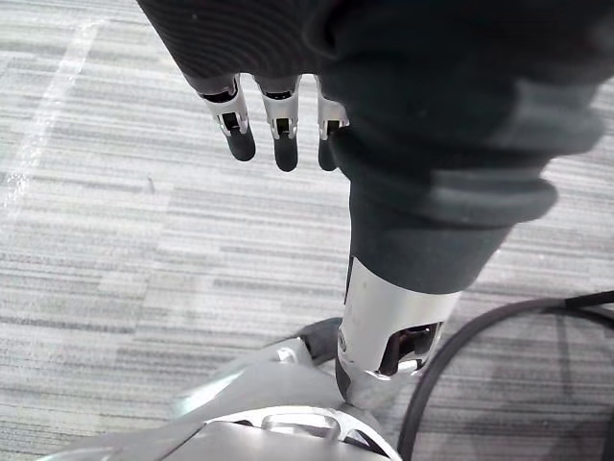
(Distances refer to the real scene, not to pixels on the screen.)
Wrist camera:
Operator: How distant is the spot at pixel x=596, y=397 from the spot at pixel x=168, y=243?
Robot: approximately 86.4 cm
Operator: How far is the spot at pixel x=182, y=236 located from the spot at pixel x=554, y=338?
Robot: approximately 75.8 cm
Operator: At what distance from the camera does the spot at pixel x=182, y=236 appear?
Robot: approximately 56.4 cm
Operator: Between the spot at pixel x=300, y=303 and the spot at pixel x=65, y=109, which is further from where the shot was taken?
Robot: the spot at pixel x=65, y=109
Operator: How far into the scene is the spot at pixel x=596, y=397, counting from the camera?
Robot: approximately 54.2 cm
